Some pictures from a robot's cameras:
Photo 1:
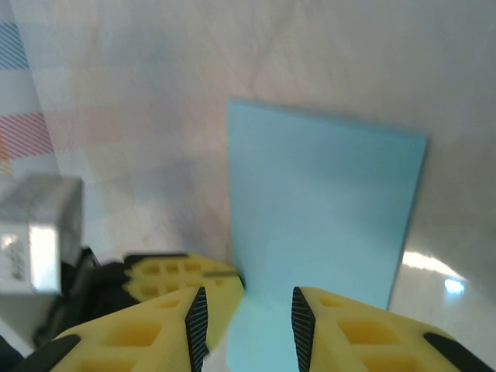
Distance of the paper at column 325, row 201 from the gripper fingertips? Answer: The paper at column 325, row 201 lies roughly 5.2 cm from the fingertips.
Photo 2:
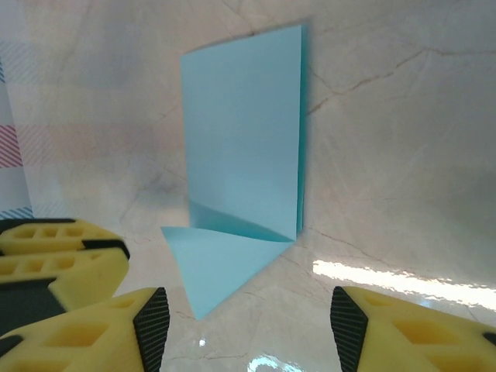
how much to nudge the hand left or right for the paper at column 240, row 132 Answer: Seen from the wrist camera, the paper at column 240, row 132 is offset from the fingertips by 0.4 cm left.
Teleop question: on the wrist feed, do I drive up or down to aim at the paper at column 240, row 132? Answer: To point straight at the paper at column 240, row 132, the robot's hand shifts in its camera picture up.
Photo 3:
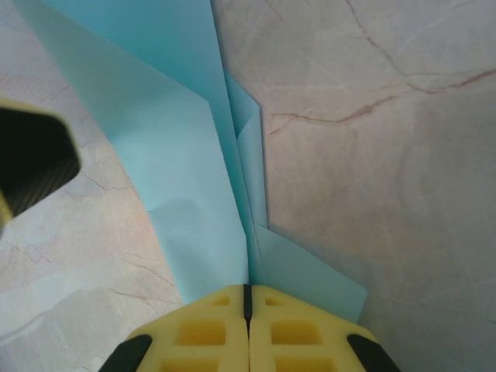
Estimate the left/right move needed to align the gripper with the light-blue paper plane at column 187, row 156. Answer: To line the gripper up with the light-blue paper plane at column 187, row 156, it needs to move 2.0 cm left.
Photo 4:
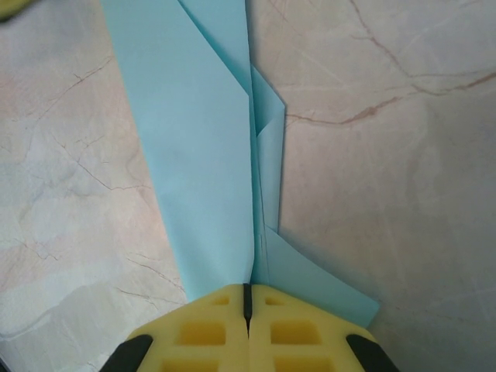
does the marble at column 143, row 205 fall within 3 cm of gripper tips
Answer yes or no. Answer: no
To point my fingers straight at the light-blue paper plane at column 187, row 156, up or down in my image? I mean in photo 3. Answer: In the wrist camera frame, the gripper points at the light-blue paper plane at column 187, row 156 by going up.
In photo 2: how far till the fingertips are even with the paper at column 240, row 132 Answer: Counting only the direction the gripper points, the paper at column 240, row 132 is ahead of the jaw tips by 10.2 cm.
